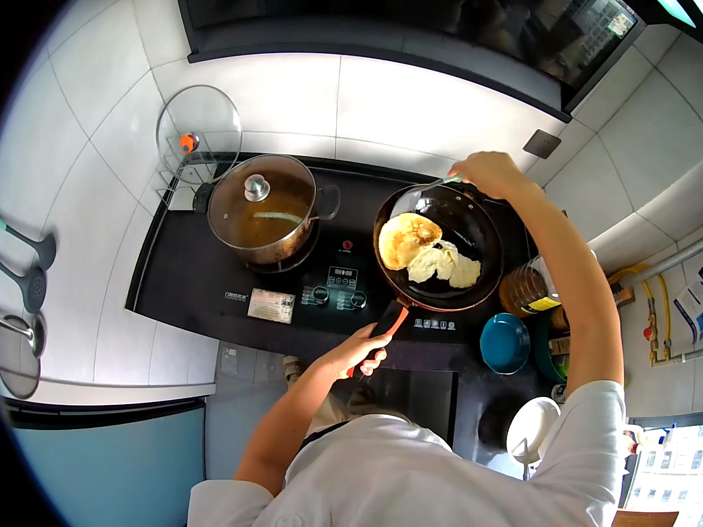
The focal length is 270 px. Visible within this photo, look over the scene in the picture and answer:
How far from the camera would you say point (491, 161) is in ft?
1.154

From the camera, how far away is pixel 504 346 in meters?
0.625

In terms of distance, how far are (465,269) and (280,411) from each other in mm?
529

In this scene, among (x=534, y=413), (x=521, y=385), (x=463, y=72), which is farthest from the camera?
(x=521, y=385)

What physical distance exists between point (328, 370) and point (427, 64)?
23.42 inches

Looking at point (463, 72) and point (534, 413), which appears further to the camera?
point (534, 413)

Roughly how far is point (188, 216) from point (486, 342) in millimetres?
1027

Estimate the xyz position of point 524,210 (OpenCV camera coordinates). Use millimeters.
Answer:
(230, -74, 304)

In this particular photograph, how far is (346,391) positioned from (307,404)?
48.58 inches

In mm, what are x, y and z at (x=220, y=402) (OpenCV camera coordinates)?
(-817, 806, 1314)

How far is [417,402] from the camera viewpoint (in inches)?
40.72

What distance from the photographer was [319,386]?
395 mm

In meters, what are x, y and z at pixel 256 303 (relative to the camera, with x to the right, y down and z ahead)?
(-0.251, 0.103, 0.676)

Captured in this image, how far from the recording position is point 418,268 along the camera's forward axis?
62.9cm

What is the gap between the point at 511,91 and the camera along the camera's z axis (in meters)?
0.405

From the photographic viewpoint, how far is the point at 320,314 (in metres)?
0.688

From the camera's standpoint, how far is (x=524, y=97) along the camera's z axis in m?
0.403

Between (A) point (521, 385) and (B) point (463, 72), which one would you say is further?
(A) point (521, 385)

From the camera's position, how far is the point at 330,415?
1.725 feet

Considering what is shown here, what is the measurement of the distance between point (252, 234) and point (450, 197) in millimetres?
510

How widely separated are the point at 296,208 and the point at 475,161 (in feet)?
1.442

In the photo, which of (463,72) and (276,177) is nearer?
(463,72)

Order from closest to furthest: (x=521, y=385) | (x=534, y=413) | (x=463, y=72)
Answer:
(x=463, y=72)
(x=534, y=413)
(x=521, y=385)
